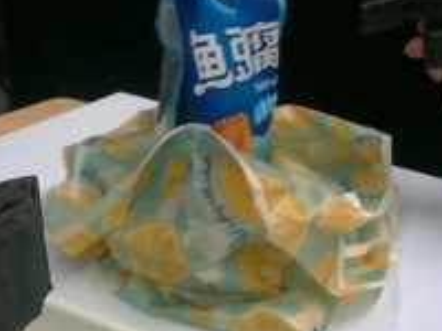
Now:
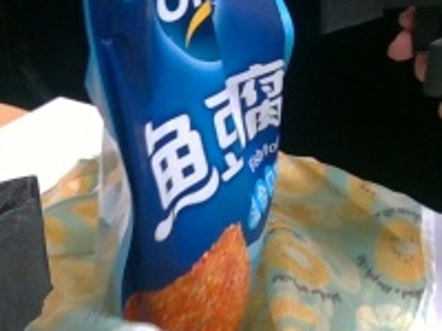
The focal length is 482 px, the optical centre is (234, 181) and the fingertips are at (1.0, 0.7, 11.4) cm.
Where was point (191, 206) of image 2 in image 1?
[215, 88]
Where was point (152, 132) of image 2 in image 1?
[194, 35]
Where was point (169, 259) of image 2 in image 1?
[201, 109]
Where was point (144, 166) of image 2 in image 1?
[190, 48]
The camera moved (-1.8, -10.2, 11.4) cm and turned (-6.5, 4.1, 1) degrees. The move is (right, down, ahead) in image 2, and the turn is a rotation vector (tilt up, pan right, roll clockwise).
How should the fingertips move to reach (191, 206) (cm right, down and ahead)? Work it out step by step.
In image 1: (215, 88)
Lens distortion: small
Corrected for the turn = (215, 88) rotated by (6.5, -4.1, -1) degrees = (177, 30)
Parallax in y = 30 - 206 = -176 px
Pixels from centre = 30 - 181 = -151 px
Depth = (focal length · move down - pixels from centre · move ahead) / parallax = (482 · (-10.2) - (-151) · 11.4) / (-176) = (-4916.4 - (-1721.4)) / (-176) = -3195 / (-176) = 18.2 cm
Right of the camera = (x - centre x) · depth / focal length = (191 - 234) · 18.2 / 482 = -1.6 cm
Down from the camera = (y - centre y) · depth / focal length = (206 - 181) · 18.2 / 482 = 0.9 cm
From the fingertips = (right, down, depth) - fingertips = (-1.6, 0.9, 18.2) - (1.0, 0.7, 11.4) = (-2.6, 0.2, 6.8) cm
Between the fingers? no
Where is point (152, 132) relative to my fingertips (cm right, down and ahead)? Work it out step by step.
In image 1: (194, 35)
Lens distortion: small
Corrected for the turn = (194, 35) rotated by (6.5, -4.1, -1) degrees = (153, -28)
Parallax in y = -28 - 132 = -160 px
Pixels from centre = -28 - 181 = -209 px
Depth = (focal length · move down - pixels from centre · move ahead) / parallax = (482 · (-10.2) - (-209) · 11.4) / (-160) = (-4916.4 - (-2382.6)) / (-160) = -2533.8 / (-160) = 15.8 cm
Right of the camera = (x - centre x) · depth / focal length = (152 - 234) · 15.8 / 482 = -2.7 cm
Down from the camera = (y - centre y) · depth / focal length = (132 - 181) · 15.8 / 482 = -1.6 cm
From the fingertips = (right, down, depth) - fingertips = (-2.7, -1.6, 15.8) - (1.0, 0.7, 11.4) = (-3.7, -2.3, 4.4) cm
Between the fingers? no
